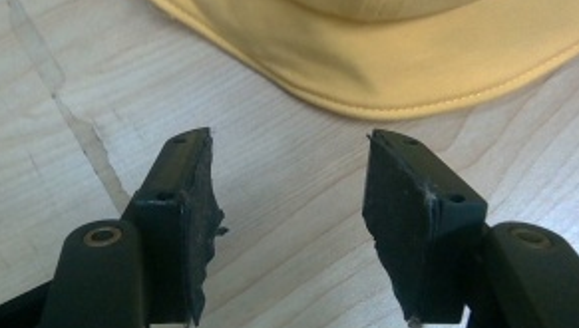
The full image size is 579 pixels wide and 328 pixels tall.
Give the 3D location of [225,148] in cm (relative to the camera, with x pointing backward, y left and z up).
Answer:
(-17.6, 2.7, 0.7)

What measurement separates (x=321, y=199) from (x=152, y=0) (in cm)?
10.9

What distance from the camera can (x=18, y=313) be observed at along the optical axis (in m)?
0.062

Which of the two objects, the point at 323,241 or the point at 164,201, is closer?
the point at 164,201

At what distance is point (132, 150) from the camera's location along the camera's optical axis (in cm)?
17.6

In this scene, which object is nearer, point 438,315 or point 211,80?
point 438,315

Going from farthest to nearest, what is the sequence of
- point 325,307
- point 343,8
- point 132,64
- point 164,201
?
1. point 132,64
2. point 325,307
3. point 343,8
4. point 164,201

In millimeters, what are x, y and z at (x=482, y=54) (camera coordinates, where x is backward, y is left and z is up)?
(-170, -73, 42)

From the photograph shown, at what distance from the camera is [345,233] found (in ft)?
0.555

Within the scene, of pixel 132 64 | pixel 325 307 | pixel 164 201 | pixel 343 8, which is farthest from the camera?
pixel 132 64

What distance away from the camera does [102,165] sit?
17.4cm

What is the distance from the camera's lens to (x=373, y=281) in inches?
6.51

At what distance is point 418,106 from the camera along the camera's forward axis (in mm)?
171

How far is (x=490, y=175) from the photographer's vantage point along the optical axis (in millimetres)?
174

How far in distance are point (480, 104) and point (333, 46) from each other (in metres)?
0.067

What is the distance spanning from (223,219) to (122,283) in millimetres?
110

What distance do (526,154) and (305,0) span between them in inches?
4.14

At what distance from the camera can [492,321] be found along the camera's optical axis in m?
0.071

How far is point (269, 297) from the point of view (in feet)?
0.537

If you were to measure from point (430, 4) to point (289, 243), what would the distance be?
9.8cm

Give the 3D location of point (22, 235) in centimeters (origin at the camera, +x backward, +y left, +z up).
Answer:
(-16.7, 10.9, -3.0)

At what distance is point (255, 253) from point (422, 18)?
0.349ft

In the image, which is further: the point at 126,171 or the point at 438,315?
the point at 126,171
